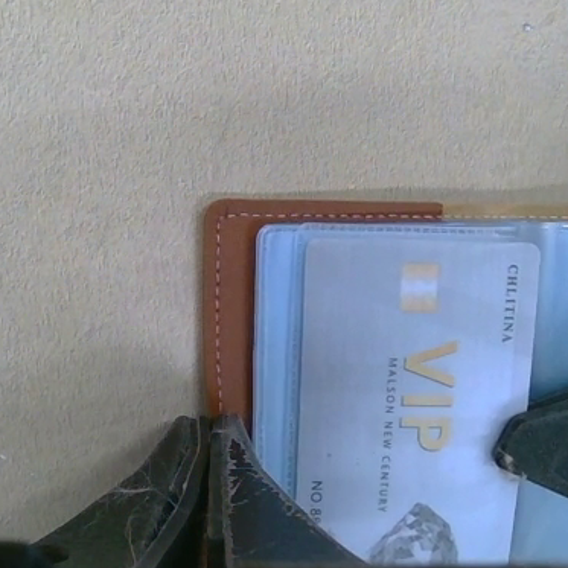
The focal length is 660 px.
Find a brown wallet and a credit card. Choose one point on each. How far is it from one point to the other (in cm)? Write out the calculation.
Brown wallet: at (236, 218), depth ≈ 14.7 cm
Credit card: at (416, 302), depth ≈ 15.0 cm
Offset across the image ≈ 4.5 cm
Depth offset = 15.0 - 14.7 = 0.3 cm
Distance = sqrt(offset across the image^2 + depth offset^2) = sqrt(4.5^2 + 0.3^2) = 4.5 cm
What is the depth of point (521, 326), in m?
0.155
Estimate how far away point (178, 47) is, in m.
0.138
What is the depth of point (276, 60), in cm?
14.6
